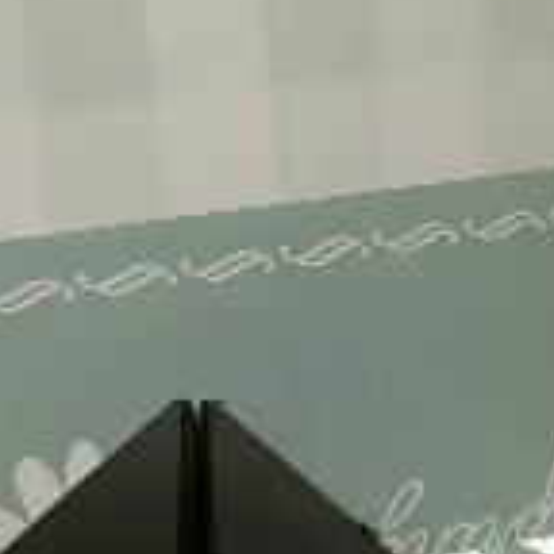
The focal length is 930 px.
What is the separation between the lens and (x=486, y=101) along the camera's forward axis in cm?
33.9

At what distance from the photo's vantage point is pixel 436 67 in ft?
1.086

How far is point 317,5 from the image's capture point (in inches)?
12.37

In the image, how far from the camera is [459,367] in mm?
352

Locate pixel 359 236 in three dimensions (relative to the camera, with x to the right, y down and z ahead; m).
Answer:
(0.029, -0.014, 0.332)

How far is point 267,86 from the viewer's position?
31.3 cm

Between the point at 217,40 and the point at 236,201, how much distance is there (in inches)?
2.12

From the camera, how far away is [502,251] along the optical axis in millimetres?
350

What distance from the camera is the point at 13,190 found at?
29.2 cm

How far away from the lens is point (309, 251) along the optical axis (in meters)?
0.327

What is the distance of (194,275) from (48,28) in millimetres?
93

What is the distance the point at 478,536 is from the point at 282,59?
198mm

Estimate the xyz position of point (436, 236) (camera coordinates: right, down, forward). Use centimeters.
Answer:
(5.8, -1.5, 34.1)

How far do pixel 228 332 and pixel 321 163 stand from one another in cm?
6.7

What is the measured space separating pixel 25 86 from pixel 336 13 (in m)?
0.107

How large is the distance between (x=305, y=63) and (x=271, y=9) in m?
0.021

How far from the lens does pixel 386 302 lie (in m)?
0.339

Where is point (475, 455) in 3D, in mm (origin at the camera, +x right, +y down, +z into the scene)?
(76, 69, 360)
